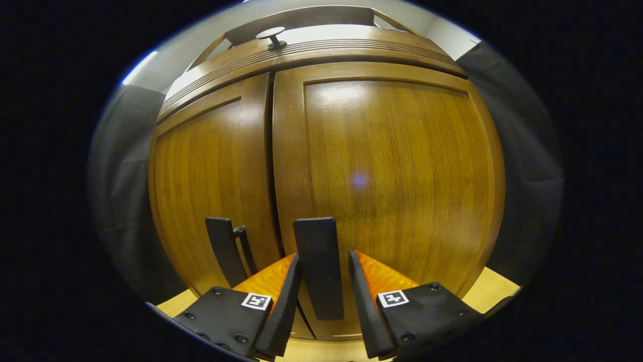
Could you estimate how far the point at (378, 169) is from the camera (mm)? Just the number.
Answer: 126
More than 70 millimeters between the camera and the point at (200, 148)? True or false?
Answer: true
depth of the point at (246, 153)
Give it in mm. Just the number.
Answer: 134
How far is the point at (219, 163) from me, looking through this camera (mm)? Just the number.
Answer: 144
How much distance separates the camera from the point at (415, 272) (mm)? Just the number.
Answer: 126
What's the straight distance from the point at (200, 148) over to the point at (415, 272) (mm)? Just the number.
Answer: 293
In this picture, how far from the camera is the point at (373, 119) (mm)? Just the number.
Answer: 124
